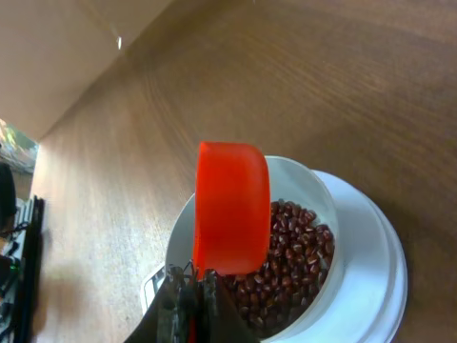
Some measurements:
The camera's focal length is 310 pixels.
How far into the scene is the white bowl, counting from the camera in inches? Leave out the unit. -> 8.3
